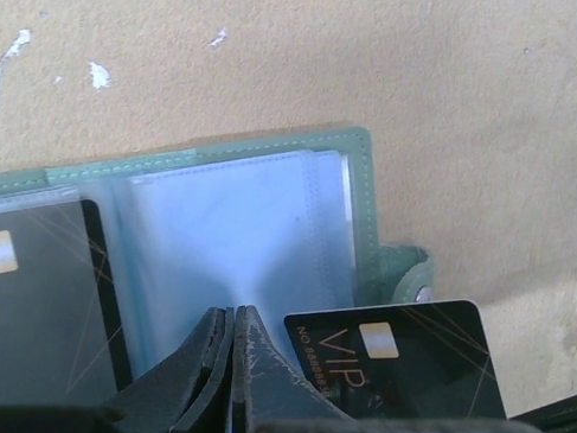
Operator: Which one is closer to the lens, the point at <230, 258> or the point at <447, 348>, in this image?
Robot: the point at <447, 348>
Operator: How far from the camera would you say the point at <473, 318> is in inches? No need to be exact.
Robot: about 5 in
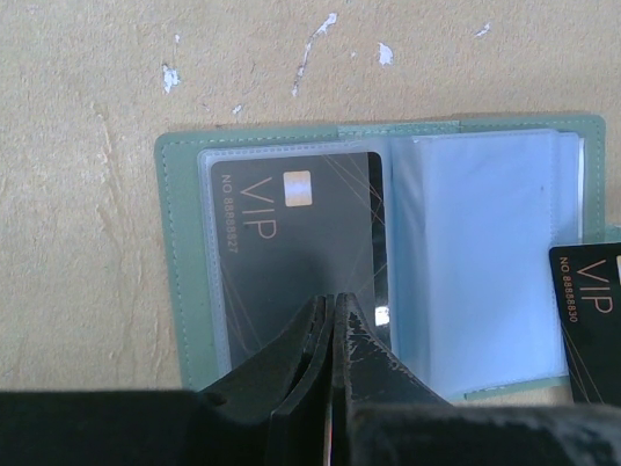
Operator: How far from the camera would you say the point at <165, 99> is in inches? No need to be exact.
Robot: about 6 in
